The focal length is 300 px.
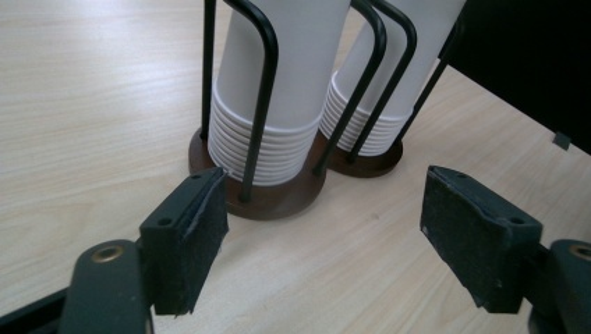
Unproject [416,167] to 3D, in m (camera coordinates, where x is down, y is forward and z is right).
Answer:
(0.000, 0.299, 0.119)

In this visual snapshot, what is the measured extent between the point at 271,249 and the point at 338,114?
0.123m

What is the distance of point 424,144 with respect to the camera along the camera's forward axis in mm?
334

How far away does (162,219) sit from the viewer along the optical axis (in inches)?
2.75

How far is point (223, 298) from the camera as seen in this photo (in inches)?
6.65

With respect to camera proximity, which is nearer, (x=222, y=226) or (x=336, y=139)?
(x=222, y=226)

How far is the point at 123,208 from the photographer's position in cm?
19.0

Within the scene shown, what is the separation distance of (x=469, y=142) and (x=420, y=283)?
225 mm

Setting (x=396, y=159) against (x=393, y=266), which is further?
(x=396, y=159)

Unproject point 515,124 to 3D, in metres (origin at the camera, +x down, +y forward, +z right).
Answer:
(-0.062, 0.435, 0.318)

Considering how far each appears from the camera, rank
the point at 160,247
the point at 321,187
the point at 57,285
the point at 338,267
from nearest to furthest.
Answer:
the point at 160,247 → the point at 57,285 → the point at 338,267 → the point at 321,187

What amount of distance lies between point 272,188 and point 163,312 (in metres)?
0.146

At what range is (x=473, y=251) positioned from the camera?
0.241 feet

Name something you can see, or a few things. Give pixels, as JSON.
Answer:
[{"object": "cup stacks", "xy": [279, 84]}]

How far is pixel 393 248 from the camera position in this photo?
224mm

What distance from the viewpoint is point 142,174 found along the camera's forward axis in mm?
210

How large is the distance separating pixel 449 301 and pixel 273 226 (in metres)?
0.131

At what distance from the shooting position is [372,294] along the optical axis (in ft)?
0.637
